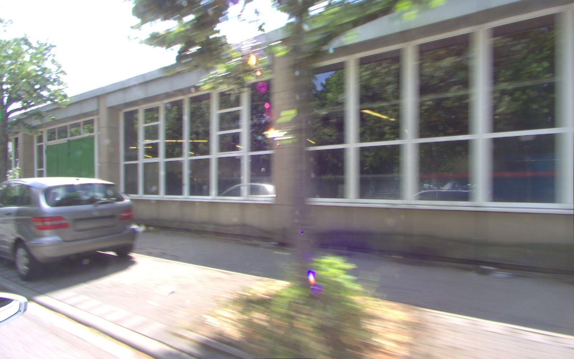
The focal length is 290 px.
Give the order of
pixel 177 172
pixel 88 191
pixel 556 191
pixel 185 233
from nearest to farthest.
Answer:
1. pixel 556 191
2. pixel 88 191
3. pixel 185 233
4. pixel 177 172

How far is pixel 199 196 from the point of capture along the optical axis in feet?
28.9

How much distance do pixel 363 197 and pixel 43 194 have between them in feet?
21.0

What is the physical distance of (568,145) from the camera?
4591 mm

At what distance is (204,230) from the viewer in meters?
8.51

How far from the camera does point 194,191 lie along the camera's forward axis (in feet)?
34.1

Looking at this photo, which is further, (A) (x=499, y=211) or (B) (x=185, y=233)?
(B) (x=185, y=233)

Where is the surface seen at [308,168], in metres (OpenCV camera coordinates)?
(0.22, -0.16, 3.05)

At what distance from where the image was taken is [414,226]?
5553 millimetres

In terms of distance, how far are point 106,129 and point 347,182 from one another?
345 inches

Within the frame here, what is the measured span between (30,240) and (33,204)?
563 mm

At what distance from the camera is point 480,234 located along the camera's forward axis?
503cm

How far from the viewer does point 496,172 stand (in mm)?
5089

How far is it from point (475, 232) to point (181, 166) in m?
8.28

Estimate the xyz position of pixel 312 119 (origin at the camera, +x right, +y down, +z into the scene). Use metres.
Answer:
(0.27, -0.68, 3.16)

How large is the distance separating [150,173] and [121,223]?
200 inches

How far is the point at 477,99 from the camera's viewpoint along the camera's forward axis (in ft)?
17.1

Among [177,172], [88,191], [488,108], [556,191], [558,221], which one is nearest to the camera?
[558,221]

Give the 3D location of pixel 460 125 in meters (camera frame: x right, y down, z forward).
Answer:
(12.54, -4.14, 21.30)

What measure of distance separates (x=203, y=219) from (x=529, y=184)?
7490 mm

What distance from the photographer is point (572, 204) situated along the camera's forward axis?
4.53 m

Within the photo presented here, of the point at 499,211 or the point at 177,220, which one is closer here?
the point at 499,211

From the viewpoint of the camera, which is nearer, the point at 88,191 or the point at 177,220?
the point at 88,191
